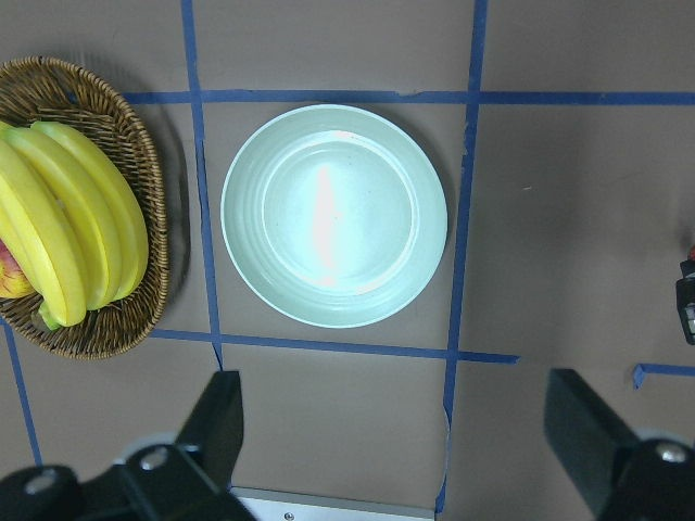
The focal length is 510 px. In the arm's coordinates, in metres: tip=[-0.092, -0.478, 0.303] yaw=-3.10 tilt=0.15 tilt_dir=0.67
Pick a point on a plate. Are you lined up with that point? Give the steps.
Plate: pixel (333, 206)
Where the gripper would land: (417, 206)
Offset right in the image ≈ -0.073 m
Offset up in the image ≈ -0.002 m
Image right, in the arm's axes = (cos(yaw), sin(yaw)) = (cos(-3.10), sin(-3.10)) = (-0.999, -0.042)
Image up, in the arm's axes = (-sin(yaw), cos(yaw)) = (0.042, -0.999)
Move = offset right × image right + offset up × image up = -0.073 × (-0.999, -0.042) + (-0.002) × (0.042, -0.999) = (0.073, 0.005) m
Goal = tip + move = (-0.092, -0.478) + (0.073, 0.005) = (-0.019, -0.473) m
Length of the move = √(0.073² + 0.005²) = 0.073 m
Lined up (within 0.02 m)? 0.073 ≥ 0.02, so no
